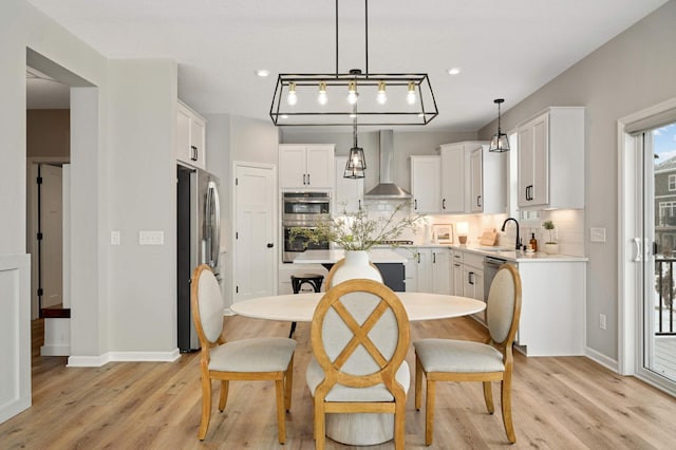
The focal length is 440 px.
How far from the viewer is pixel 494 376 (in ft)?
7.58

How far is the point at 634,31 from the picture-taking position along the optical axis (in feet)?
10.9

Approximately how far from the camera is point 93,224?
375cm

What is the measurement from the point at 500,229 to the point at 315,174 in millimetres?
2738

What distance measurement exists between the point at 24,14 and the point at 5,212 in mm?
1333

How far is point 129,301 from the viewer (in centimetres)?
387

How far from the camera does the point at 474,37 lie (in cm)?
356

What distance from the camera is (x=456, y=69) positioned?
4.26 meters

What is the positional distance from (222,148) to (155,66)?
2024mm

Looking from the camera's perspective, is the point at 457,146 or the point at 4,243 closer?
the point at 4,243

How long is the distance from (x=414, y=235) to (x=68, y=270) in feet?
15.6

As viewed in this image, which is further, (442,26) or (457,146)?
(457,146)

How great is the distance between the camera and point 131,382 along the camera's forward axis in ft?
10.8

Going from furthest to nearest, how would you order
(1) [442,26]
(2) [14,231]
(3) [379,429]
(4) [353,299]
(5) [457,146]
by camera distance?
(5) [457,146] → (1) [442,26] → (2) [14,231] → (3) [379,429] → (4) [353,299]

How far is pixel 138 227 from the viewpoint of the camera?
388 cm

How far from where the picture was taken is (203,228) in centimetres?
434

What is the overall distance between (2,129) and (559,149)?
4.30m

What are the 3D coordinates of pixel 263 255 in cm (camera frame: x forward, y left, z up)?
(624, 105, -43)

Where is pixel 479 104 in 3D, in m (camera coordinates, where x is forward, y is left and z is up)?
(5.51, -1.76, 1.51)

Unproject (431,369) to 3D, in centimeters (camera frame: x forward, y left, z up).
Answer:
(230, -49, -75)

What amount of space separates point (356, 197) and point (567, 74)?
3404mm

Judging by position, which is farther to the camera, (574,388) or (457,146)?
(457,146)

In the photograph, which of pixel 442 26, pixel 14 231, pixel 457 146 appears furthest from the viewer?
pixel 457 146
